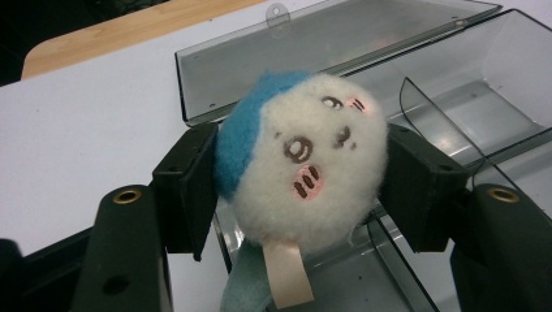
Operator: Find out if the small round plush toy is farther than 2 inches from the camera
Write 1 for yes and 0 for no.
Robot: 1
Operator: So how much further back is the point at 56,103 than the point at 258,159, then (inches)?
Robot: Roughly 5.9 inches.
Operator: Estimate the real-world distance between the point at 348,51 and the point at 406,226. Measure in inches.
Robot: Roughly 4.7 inches.
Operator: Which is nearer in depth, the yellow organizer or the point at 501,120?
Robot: Not in the image.
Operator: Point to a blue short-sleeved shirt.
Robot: No blue short-sleeved shirt in view.
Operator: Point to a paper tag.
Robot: 287,273
